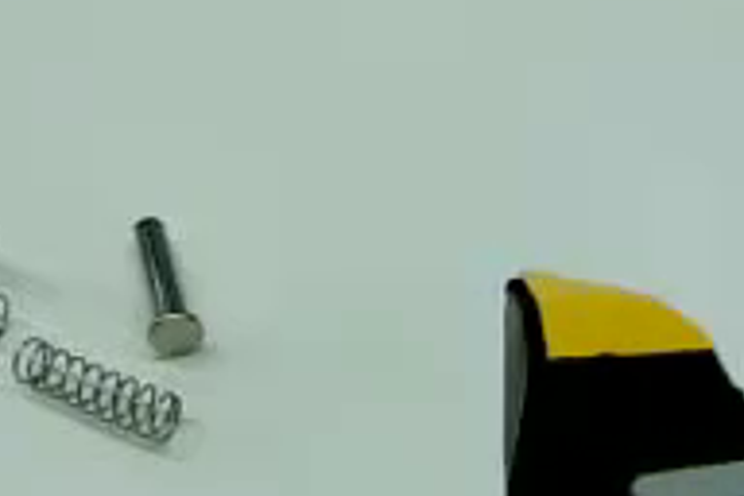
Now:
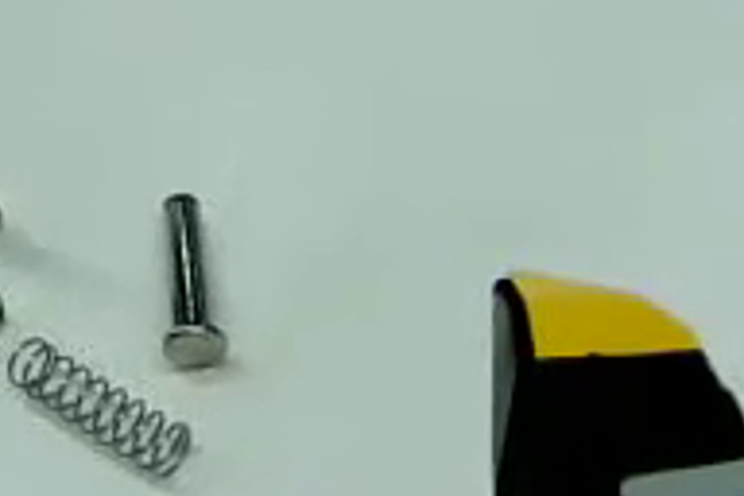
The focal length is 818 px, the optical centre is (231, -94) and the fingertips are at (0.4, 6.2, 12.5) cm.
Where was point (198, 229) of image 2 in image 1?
[167, 247]
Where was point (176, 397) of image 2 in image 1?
[164, 377]
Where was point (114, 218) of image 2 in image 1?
[90, 238]
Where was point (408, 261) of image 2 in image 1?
[378, 276]
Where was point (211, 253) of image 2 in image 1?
[181, 267]
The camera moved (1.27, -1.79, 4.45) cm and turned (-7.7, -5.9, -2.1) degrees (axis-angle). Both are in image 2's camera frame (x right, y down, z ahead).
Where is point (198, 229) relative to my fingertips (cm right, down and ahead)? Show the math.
In image 1: (167, 247)
Lens distortion: large, but it mostly cancels out here
With the camera's turn undone = (167, 247) rotated by (7.7, 5.9, 2.1) degrees = (243, 122)
Disparity in y = 122 - 229 = -107 px
Pixels from centre = 122 - (-94) = 216 px
Depth = (focal length × move down - pixels from centre × move ahead) / disparity = (818 × (-1.79) - 216 × 4.45) / (-107) = (-1464.22 - 961.2) / (-107) = -2425.42 / (-107) = 22.7 cm
Right of the camera ≈ -1.0 cm
Down from the camera ≈ 9.5 cm
Offset = (right, down, depth) - fingertips = (-1.0, 9.5, 22.7) - (0.4, 6.2, 12.5) = (-1.4, 3.3, 10.2) cm
Between the fingers? no
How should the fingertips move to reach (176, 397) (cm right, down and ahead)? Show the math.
In image 1: (164, 377)
Lens distortion: large, but it mostly cancels out here
With the camera's turn undone = (164, 377) rotated by (7.7, 5.9, 2.1) degrees = (236, 238)
Disparity in y = 238 - 397 = -159 px
Pixels from centre = 238 - (-94) = 332 px
Depth = (focal length × move down - pixels from centre × move ahead) / disparity = (818 × (-1.79) - 332 × 4.45) / (-159) = (-1464.22 - 1477.4) / (-159) = -2941.62 / (-159) = 18.5 cm
Right of the camera ≈ -1.4 cm
Down from the camera ≈ 12.8 cm
Offset = (right, down, depth) - fingertips = (-1.4, 12.8, 18.5) - (0.4, 6.2, 12.5) = (-1.8, 6.6, 6.0) cm
Between the fingers? no
